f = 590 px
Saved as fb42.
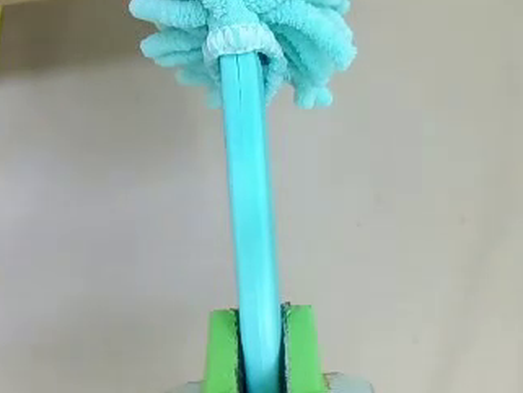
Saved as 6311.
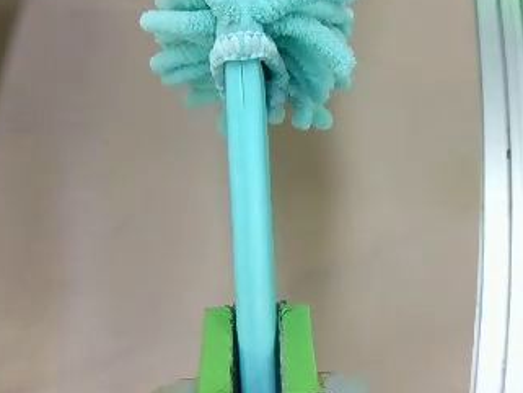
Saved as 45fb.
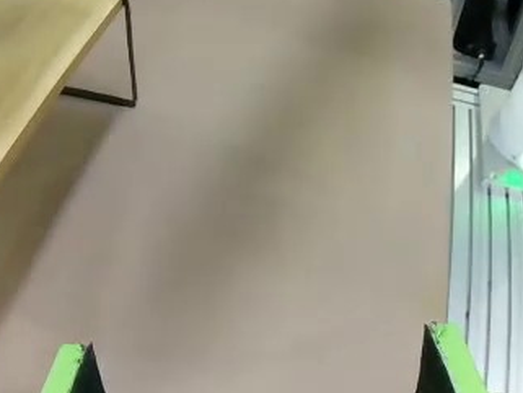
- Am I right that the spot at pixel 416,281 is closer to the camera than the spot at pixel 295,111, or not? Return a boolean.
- True
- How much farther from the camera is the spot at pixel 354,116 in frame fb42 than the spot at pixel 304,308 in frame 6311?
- 31.1 centimeters
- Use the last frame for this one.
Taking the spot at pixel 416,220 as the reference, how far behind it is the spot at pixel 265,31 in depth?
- 19.8 centimeters
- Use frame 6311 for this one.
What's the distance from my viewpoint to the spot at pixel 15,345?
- 42.1 centimeters
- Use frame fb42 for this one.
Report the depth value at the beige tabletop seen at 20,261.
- 36.2 centimeters
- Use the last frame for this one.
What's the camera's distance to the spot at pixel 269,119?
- 72.2 centimeters
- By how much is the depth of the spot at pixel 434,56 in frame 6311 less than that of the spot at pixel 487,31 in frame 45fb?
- 176.4 centimeters
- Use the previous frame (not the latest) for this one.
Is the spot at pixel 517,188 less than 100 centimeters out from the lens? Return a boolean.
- True
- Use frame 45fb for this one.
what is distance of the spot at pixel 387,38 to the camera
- 85.3 centimeters
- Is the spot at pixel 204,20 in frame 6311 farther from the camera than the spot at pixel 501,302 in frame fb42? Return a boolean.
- False
